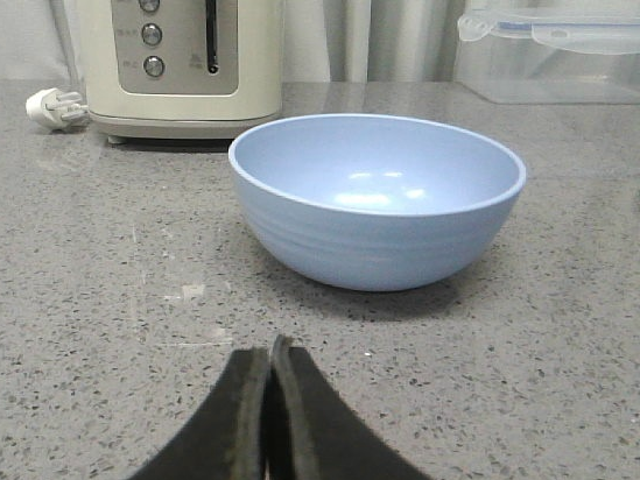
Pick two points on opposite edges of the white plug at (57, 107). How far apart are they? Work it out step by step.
Physical size: about 3.3 cm
Endpoints: (57, 89), (57, 129)
Size in pixels = 129 - 89 = 40 px
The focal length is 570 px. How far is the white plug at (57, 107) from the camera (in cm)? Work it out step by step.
Depth = focal length * physical size / size in pixels = 570 * 3.3 / 40 = 47.0 cm
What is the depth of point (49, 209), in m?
0.343
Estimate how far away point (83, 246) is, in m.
0.302
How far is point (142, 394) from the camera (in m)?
0.204
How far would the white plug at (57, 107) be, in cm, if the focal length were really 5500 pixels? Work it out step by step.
Depth = focal length * physical size / size in pixels = 5500 * 3.3 / 40 = 453.8 cm
